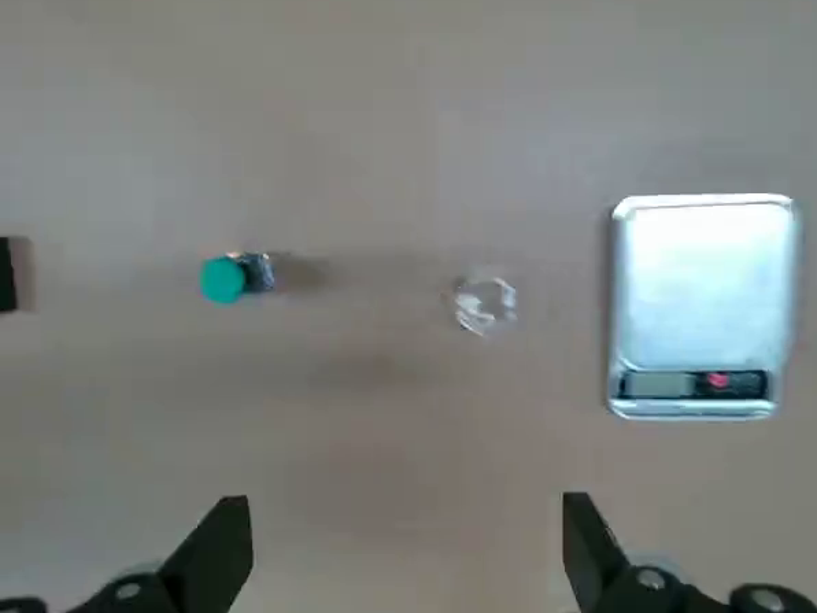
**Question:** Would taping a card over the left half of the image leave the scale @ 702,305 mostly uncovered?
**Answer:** yes

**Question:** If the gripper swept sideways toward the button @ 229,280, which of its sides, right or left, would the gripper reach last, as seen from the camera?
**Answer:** left

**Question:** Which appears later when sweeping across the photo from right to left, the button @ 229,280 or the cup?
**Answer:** the button

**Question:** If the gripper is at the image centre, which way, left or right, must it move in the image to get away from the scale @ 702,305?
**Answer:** left

